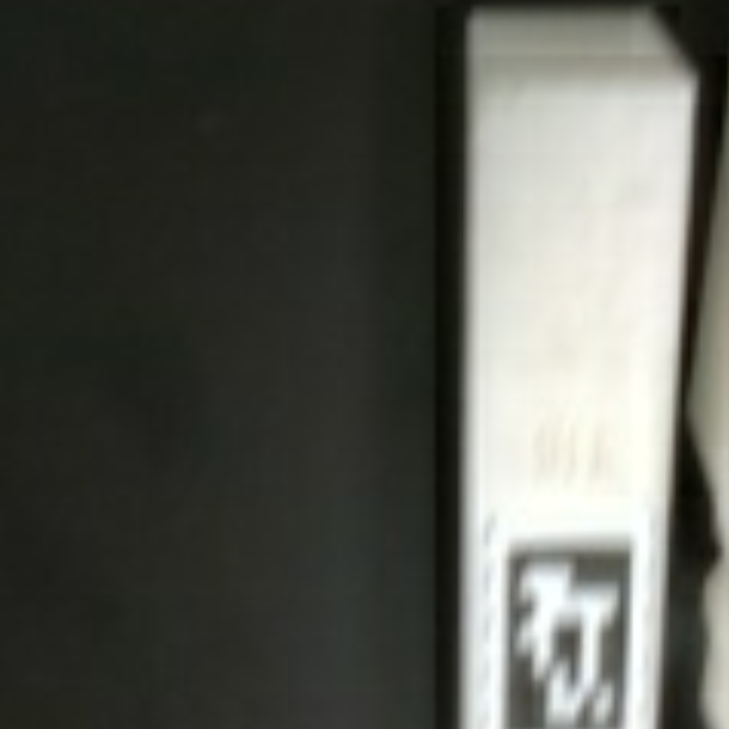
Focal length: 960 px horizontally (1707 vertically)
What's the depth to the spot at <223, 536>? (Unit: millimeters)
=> Approximately 181mm.
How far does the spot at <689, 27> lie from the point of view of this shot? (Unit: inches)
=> Approximately 6.2in.
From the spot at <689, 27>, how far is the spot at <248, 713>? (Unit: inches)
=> Approximately 4.2in.
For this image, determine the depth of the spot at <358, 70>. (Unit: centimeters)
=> Approximately 16.2cm.
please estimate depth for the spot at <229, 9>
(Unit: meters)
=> Approximately 0.162m.
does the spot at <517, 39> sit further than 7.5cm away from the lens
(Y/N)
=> Y.
